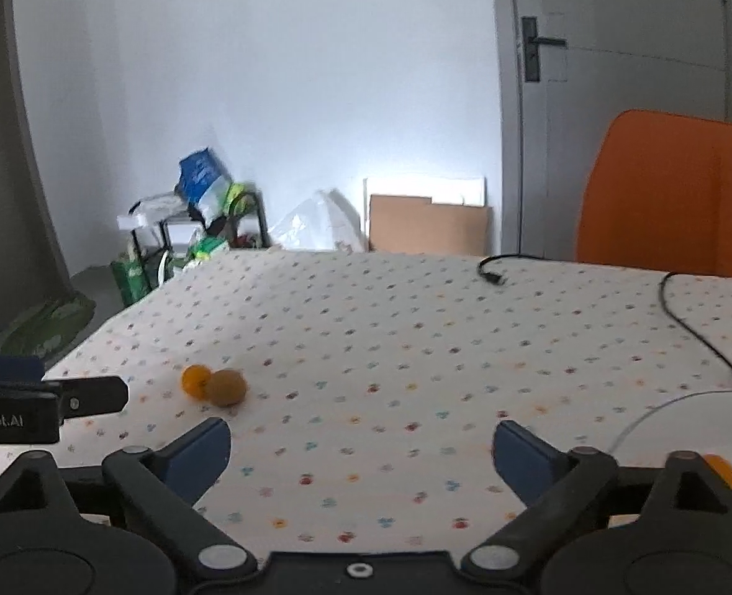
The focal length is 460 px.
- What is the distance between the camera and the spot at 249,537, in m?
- About 0.21 meters.
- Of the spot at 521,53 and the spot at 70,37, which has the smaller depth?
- Should be the spot at 521,53.
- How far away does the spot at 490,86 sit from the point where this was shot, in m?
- 1.46 meters, roughly.
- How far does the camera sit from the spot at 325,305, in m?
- It's about 0.43 meters away.
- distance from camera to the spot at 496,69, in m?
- Estimated at 1.42 meters.
